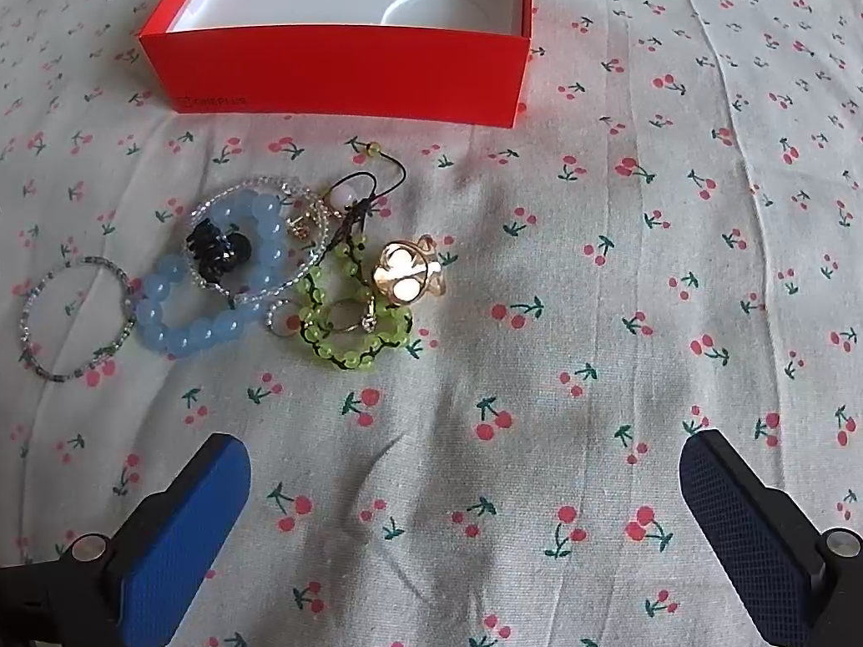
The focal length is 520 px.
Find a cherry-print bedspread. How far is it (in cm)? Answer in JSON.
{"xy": [773, 209], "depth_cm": 21.8}
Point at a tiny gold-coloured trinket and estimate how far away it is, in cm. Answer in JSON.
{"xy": [406, 272], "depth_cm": 19.2}
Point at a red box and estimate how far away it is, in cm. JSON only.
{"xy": [332, 42], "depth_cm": 18.8}
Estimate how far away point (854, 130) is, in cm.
25.4
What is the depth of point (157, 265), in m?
0.191
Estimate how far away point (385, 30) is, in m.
0.181
